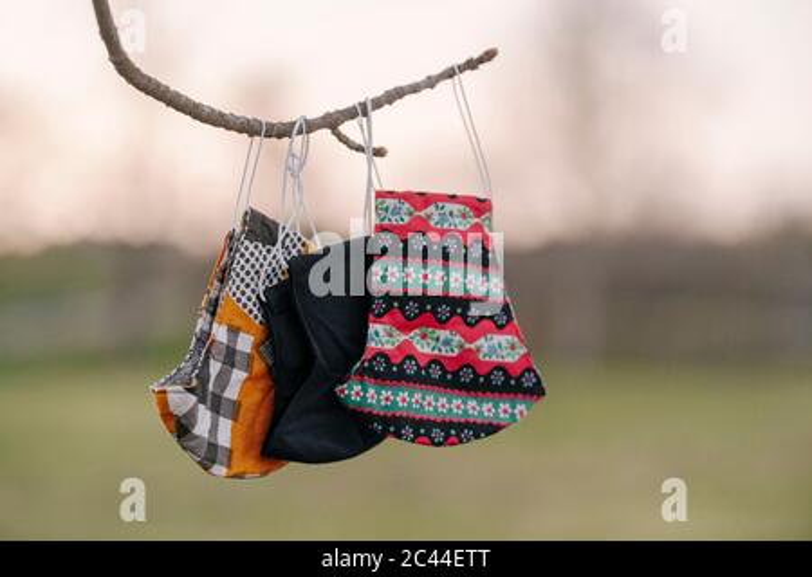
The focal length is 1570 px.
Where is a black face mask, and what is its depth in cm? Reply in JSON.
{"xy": [318, 356], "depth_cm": 77.9}
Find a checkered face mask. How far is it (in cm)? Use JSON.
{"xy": [230, 359], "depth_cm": 78.5}
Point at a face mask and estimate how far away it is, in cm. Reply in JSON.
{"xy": [441, 320], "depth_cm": 79.4}
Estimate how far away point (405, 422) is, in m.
0.78
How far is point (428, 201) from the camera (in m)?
0.81
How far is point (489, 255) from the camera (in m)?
0.81
